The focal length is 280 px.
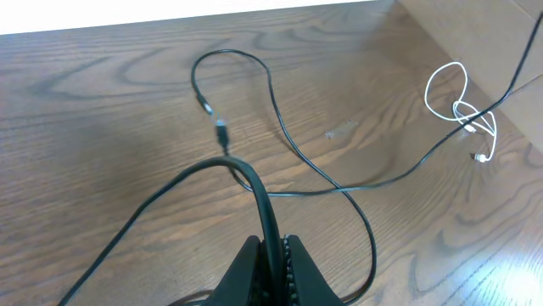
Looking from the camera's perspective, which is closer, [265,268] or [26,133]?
[265,268]

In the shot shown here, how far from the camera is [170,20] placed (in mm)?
468

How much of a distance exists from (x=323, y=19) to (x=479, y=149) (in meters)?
0.45

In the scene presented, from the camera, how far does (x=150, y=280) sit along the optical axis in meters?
0.28

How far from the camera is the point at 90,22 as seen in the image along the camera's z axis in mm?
404

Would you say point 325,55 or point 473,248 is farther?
point 325,55

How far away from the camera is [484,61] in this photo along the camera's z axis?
0.71 m

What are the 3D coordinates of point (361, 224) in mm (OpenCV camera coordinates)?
(129, 104, 400)

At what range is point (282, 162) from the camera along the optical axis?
1.330 feet

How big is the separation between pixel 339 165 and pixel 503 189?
0.38m

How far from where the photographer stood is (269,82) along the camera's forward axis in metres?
0.47

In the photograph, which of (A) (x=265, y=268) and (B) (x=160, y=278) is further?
(B) (x=160, y=278)

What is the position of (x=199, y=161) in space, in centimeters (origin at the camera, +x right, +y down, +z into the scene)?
(-9.6, 1.1, 36.3)

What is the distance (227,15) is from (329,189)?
0.38 meters

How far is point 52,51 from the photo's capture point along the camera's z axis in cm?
36.8

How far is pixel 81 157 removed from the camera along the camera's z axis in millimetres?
317

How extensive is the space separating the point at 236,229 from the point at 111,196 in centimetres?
14.6

